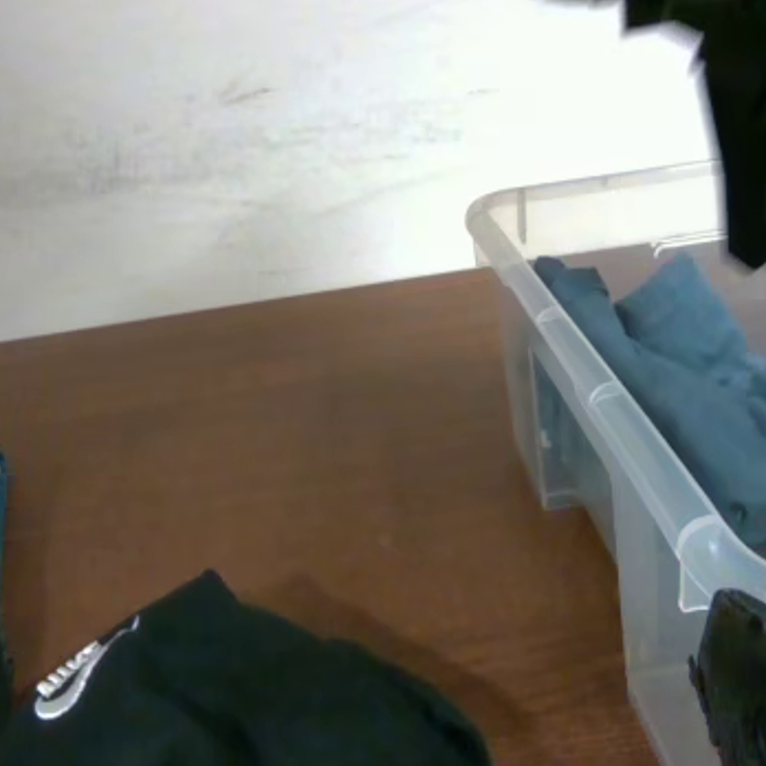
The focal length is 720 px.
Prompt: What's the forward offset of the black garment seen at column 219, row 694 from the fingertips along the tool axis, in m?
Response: About 0.097m.

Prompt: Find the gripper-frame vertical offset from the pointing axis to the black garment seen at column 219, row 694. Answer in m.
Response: It's 0.126m down in the gripper's frame.

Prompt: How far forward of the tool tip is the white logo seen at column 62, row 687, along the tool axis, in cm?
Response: Estimated 9.4cm.

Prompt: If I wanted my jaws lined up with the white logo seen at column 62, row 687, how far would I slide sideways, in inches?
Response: It comes to 3.8in to the left.

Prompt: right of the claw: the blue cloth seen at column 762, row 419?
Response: yes

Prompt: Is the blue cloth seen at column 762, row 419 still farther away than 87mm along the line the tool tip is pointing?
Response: yes

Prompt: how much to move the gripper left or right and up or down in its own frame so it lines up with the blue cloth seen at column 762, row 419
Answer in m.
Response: It's 0.164m to the right and 0.069m down.

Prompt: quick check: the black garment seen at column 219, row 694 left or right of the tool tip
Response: left

